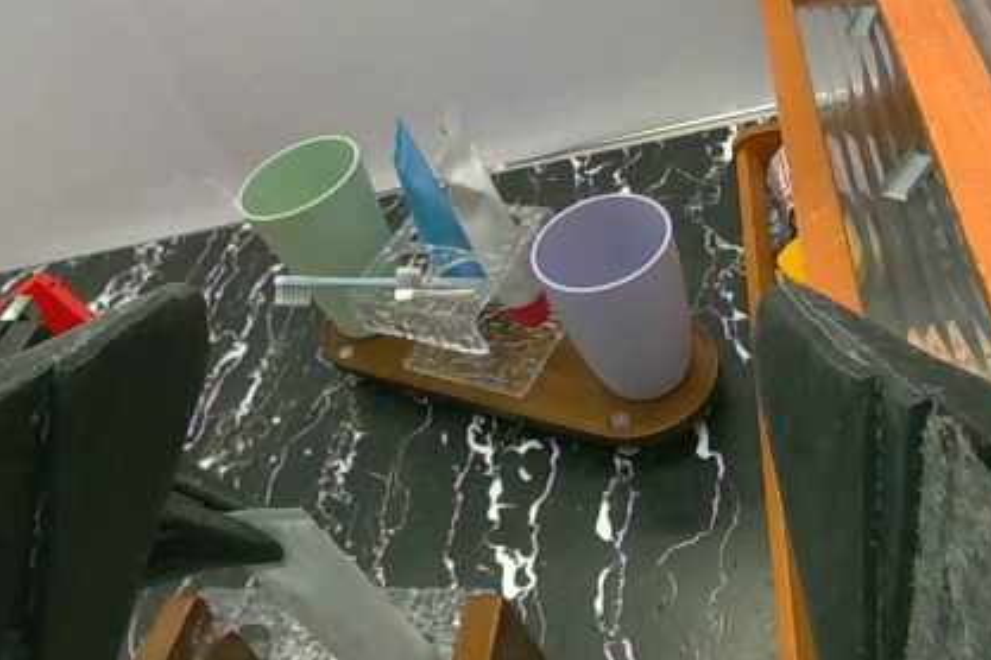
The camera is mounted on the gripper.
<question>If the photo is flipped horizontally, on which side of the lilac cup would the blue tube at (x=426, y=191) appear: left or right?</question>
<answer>Right.</answer>
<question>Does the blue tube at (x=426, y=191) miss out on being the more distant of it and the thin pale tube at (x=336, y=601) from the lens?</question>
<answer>No.</answer>
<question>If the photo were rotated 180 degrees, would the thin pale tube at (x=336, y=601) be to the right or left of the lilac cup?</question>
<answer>Right.</answer>
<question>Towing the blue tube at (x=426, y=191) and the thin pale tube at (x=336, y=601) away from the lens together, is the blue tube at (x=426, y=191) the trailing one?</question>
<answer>No.</answer>
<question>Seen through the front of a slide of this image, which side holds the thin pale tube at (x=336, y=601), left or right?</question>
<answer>Left.</answer>
